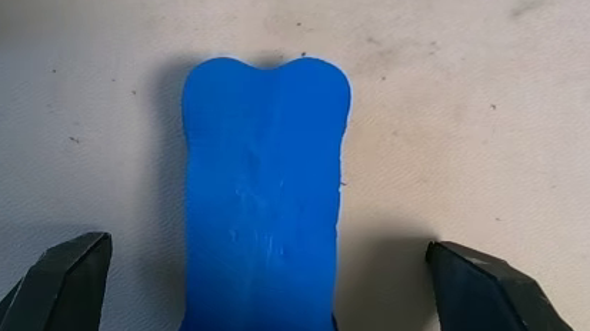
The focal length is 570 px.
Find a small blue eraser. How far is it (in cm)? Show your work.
Pixel: (262, 254)
Endpoints: (186, 230), (336, 235)
Size in pixels = sqrt((336 - 186)^2 + (235 - 230)^2) = 150 px
Real size ≈ 2.8 cm
Distance = focal length * real size / size in pixels = 570 * 2.8 / 150 = 10.6 cm
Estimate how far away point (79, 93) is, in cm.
12.1
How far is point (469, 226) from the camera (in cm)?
11.4
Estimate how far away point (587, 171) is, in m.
0.111
